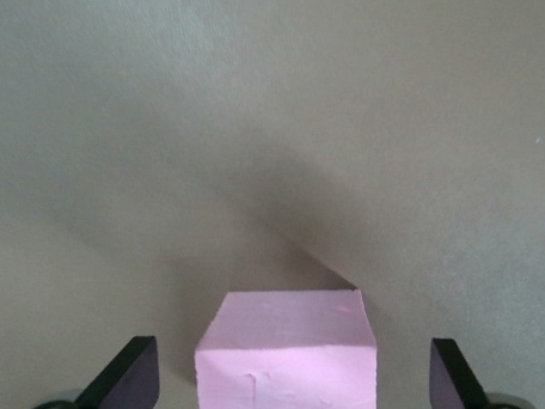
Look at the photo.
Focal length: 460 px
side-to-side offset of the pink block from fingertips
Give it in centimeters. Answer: 0.2 left
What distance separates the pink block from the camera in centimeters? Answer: 15.6
